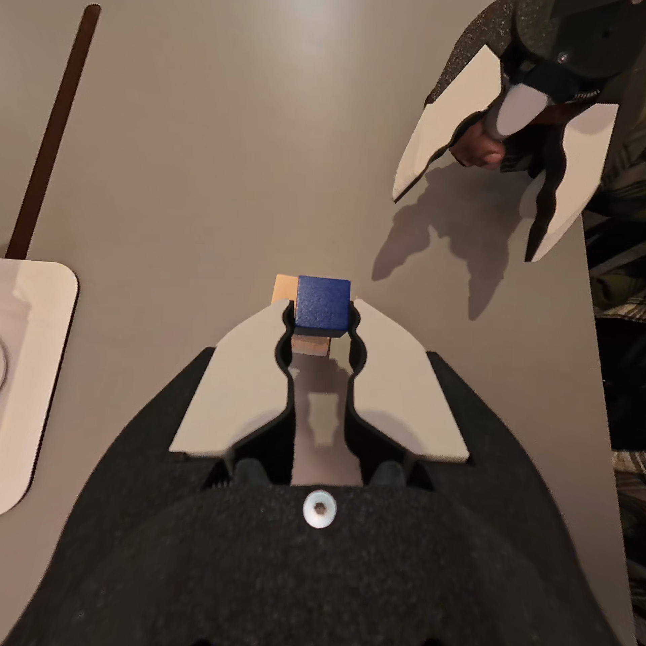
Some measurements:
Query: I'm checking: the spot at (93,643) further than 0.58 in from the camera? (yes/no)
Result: Yes.
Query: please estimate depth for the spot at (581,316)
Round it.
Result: 28 cm.
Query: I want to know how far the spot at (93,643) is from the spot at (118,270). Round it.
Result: 31 cm.
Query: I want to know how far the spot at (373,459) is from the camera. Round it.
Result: 7 cm.
